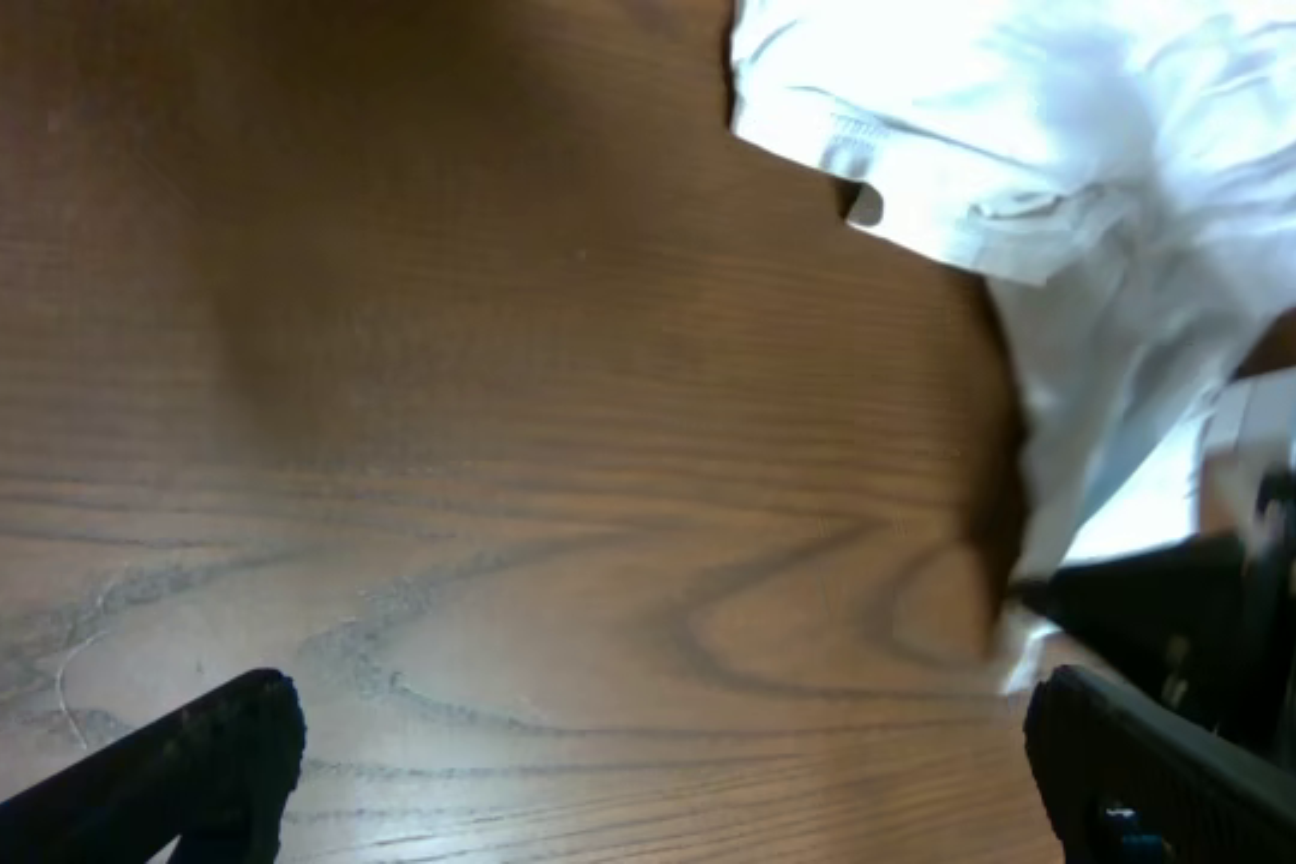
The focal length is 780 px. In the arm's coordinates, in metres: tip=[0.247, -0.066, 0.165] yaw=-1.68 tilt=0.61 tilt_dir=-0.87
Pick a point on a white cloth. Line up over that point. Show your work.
White cloth: pixel (1150, 157)
Going straight down, the gripper lands at: (430, 519)
Offset right in the image ≈ 0.352 m
Offset up in the image ≈ 0.169 m
Image right, in the arm's axes = (cos(yaw), sin(yaw)) = (cos(-1.68), sin(-1.68)) = (-0.109, -0.994)
Image up, in the arm's axes = (-sin(yaw), cos(yaw)) = (0.994, -0.109)
Move = offset right · image right + offset up · image up = 0.352 · (-0.109, -0.994) + 0.169 · (0.994, -0.109) = (0.130, -0.368) m
New position = tip + move = (0.247, -0.066) + (0.130, -0.368) = (0.377, -0.434) m
Distance to move = √(0.130² + (-0.368)²) = 0.390 m
Lined up to begin with (within 0.02 m)? 0.390 ≥ 0.02, so no
